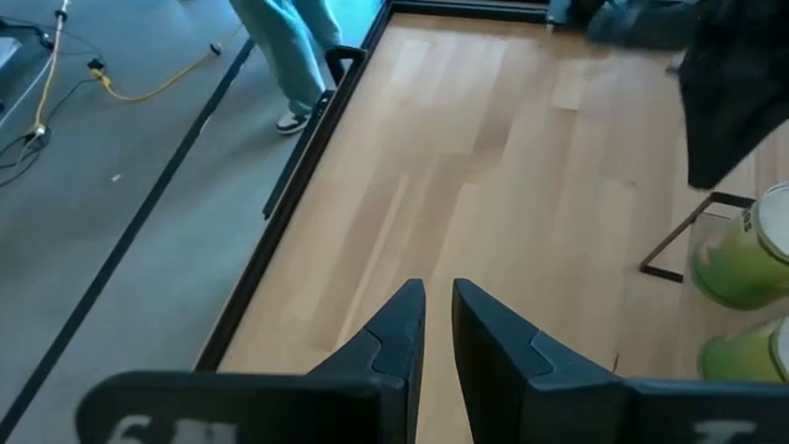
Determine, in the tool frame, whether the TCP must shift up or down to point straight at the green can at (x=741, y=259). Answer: down
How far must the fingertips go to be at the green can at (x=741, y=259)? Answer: 31.3 cm
